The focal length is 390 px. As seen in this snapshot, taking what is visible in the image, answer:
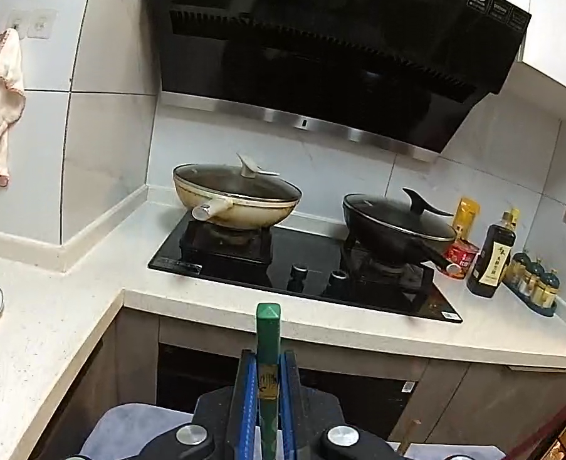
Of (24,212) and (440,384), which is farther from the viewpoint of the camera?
(440,384)

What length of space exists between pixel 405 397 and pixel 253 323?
0.423 metres

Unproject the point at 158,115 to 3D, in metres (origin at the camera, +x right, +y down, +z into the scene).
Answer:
(-0.396, -0.375, 1.158)

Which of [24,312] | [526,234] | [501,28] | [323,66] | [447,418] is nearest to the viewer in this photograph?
[24,312]

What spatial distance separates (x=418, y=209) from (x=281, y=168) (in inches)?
18.57

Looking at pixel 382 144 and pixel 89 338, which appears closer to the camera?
pixel 89 338

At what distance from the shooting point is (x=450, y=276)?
117.3cm

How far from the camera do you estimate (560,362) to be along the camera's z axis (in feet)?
2.638

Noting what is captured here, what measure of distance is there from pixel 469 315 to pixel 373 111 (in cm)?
63.0

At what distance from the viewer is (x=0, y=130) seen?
0.569 meters

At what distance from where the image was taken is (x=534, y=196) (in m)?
1.282

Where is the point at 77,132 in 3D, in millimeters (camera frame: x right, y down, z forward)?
(-392, -195, 652)

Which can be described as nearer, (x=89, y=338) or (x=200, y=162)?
(x=89, y=338)

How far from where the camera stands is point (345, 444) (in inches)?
2.80

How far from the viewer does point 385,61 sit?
92.5 cm

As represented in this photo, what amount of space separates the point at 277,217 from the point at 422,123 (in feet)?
1.808

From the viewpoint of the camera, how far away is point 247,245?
3.223 feet

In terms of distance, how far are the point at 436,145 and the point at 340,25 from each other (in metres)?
0.526

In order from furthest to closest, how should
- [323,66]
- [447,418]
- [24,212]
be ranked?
[323,66] → [447,418] → [24,212]

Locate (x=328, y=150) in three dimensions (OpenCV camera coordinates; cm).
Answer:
(14.5, -25.5, 121.6)

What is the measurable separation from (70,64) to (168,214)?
63.3 cm

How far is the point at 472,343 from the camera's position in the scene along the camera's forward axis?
0.783 metres

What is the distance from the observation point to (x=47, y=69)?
1.859ft
